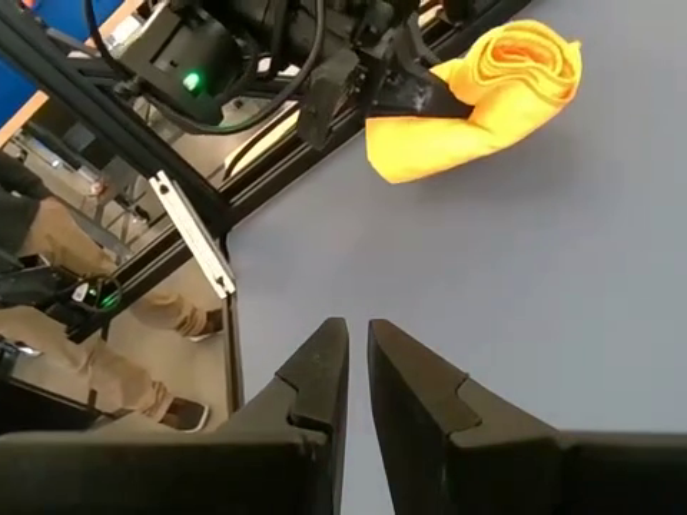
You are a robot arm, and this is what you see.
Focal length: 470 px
**How far is point (630, 70) from me, looking through this camera?
1. 200 mm
2. 381 mm**
2.

**I need to know which of point (345, 145) and point (163, 306) is farther from the camera.
1. point (345, 145)
2. point (163, 306)**
2.

**Which is nearest the camera out of point (328, 395) and point (113, 142)?
1. point (113, 142)
2. point (328, 395)**
2.

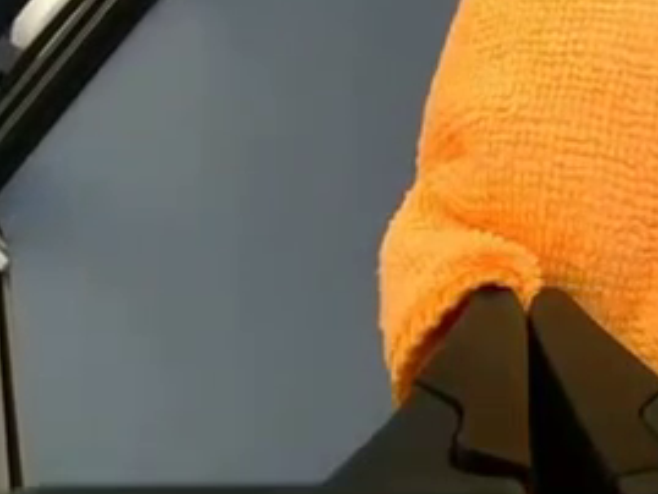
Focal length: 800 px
**How far is point (145, 253) from me, looking through this camera?
1. 216 mm
2. 132 mm
3. 356 mm**
3.

**I need to know which of point (551, 157) and point (456, 377) is farther from the camera.
1. point (456, 377)
2. point (551, 157)**
2.

**Which is nearest the camera out of point (576, 138) and point (419, 463)?
1. point (576, 138)
2. point (419, 463)**
2.

